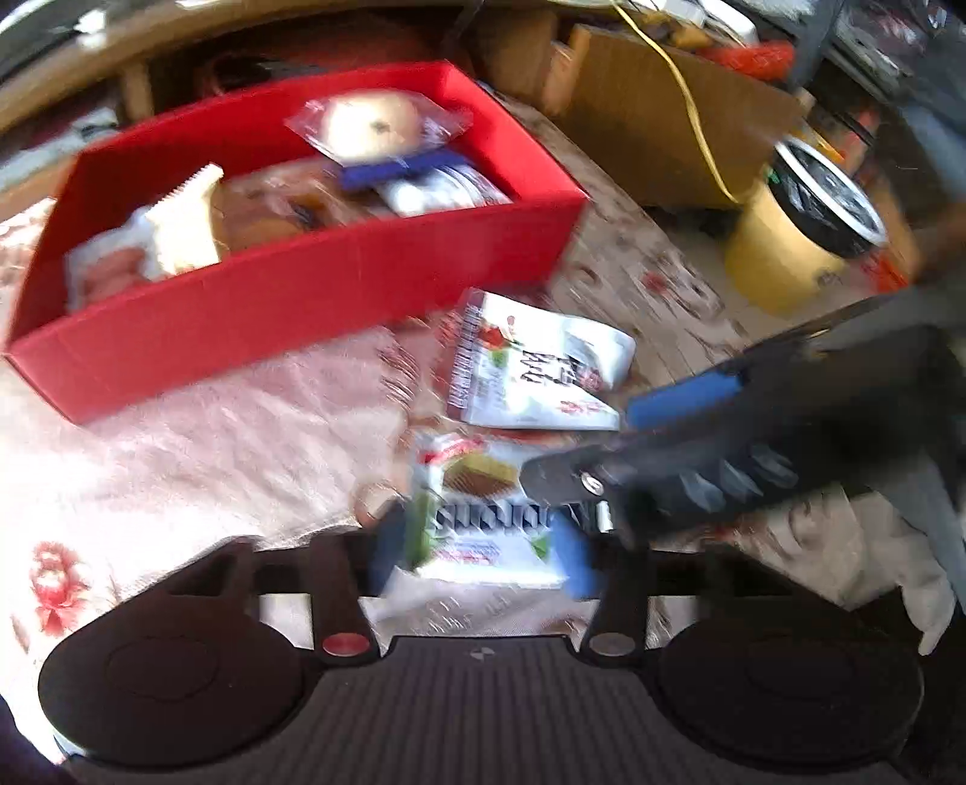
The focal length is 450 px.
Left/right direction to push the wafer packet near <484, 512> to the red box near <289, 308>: left.
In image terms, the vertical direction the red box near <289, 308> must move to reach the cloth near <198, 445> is down.
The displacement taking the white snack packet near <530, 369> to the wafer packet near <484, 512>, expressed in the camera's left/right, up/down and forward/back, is 0.9 inches left, 2.3 inches down and 1.6 inches back.
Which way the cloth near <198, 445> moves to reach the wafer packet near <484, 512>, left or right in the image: right.
